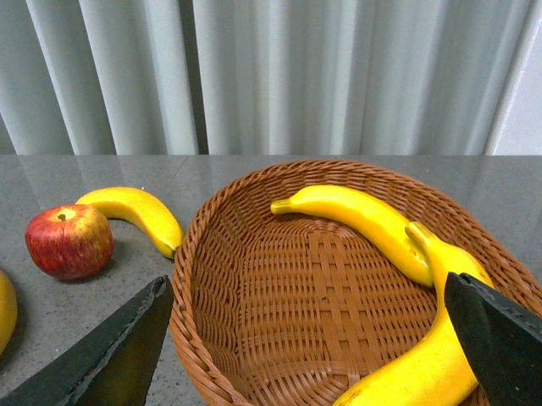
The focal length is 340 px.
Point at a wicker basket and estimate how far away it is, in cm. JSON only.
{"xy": [290, 306], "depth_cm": 28.4}
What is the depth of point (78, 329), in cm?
28.2
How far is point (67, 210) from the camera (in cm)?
32.7
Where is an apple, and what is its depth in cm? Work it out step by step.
Location: (69, 238)
Endpoints: (61, 205), (77, 278)
Span in pixels = √((77 − 61)² + (278 − 205)²) = 75 px
Physical span ≈ 7.4 cm
Distance from the camera = focal length × physical span ÷ span in pixels = 340 × 7.4 ÷ 75 = 33.5 cm
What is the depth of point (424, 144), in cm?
65.8
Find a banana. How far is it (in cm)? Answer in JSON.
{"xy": [132, 205], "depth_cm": 39.5}
